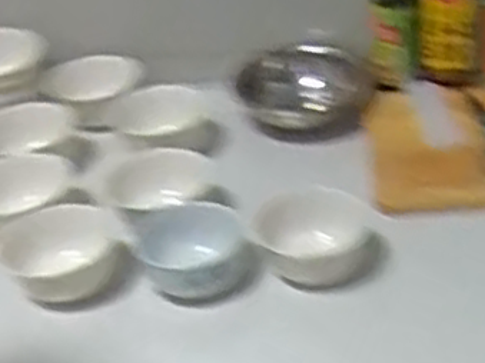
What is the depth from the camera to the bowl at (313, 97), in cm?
110.1
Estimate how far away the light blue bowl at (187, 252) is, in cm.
88.2
